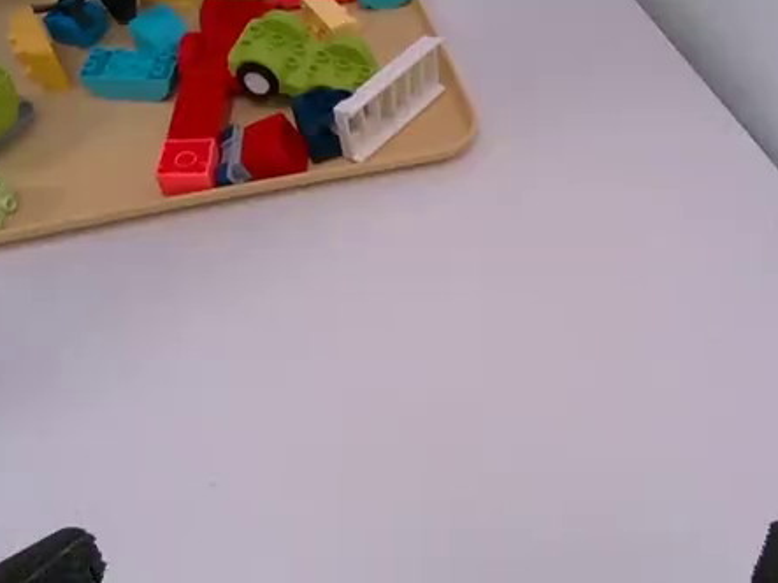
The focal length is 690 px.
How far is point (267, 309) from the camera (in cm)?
39.1
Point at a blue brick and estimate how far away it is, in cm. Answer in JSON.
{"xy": [116, 74], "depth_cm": 47.1}
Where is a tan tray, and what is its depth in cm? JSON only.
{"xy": [78, 171], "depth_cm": 44.5}
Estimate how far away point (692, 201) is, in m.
0.443
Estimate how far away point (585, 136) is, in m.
0.475
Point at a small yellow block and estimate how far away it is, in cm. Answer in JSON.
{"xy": [324, 14], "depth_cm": 49.0}
